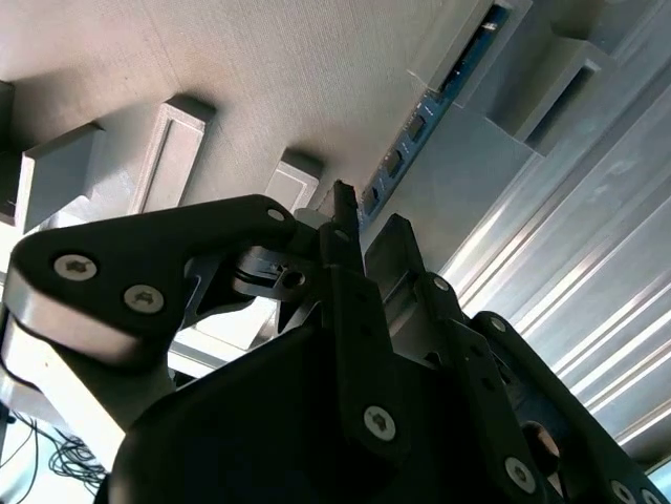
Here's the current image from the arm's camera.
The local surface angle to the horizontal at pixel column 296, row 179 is 7°.
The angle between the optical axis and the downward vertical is 33°.
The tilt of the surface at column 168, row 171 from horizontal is 3°.
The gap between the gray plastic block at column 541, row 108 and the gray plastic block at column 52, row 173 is 155 mm.
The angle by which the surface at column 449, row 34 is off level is 89°.
